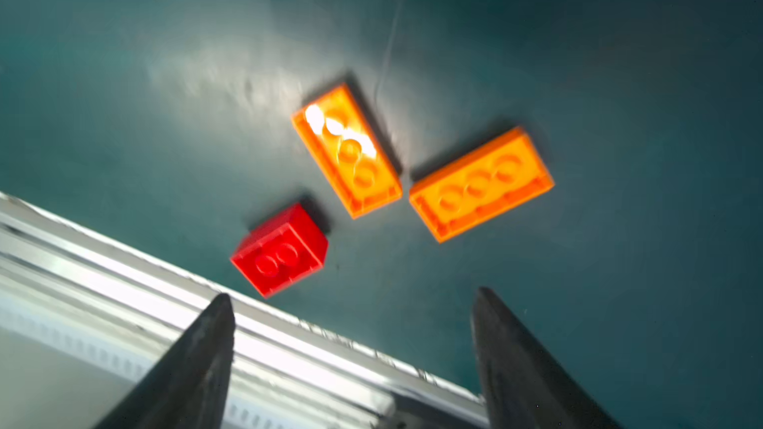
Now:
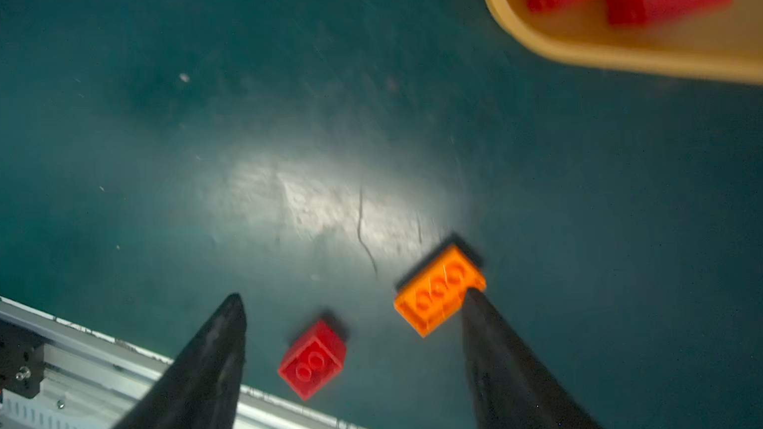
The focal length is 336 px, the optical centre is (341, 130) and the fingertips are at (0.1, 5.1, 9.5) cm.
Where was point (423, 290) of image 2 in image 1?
[454, 184]
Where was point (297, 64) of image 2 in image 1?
out of view
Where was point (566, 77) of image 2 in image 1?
out of view
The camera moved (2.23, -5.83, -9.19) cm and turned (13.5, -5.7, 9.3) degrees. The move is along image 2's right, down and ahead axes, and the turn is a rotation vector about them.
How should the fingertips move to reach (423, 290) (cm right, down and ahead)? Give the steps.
Same point in image 1: (454, 184)
Lens distortion: small
Corrected for the turn = (454, 184) rotated by (-13.5, 5.7, -9.3) degrees = (516, 249)
Parallax in x = 516 - 423 = 93 px
Pixels from centre = 516 - 341 = 175 px
Depth = (focal length * move right - pixels from centre * move ahead) / parallax = (336 * 2.23 - 175 * (-9.19)) / 93 = (749.28 - (-1608.25)) / 93 = 2357.53 / 93 = 25.3 cm
Right of the camera ≈ 6.3 cm
Down from the camera ≈ 11.3 cm
Offset = (right, down, depth) - fingertips = (6.3, 11.3, 25.3) - (0.1, 5.1, 9.5) = (6.2, 6.2, 15.8) cm
Between the fingers? no
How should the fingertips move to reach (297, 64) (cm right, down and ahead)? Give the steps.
Same point in image 1: out of view, so can't triangulate
Estimated depth ≈ 25.2 cm
Right of the camera ≈ -3.3 cm
Down from the camera ≈ -4.6 cm
Offset = (right, down, depth) - fingertips = (-3.3, -4.6, 25.2) - (0.1, 5.1, 9.5) = (-3.4, -9.7, 15.7) cm
Between the fingers? no
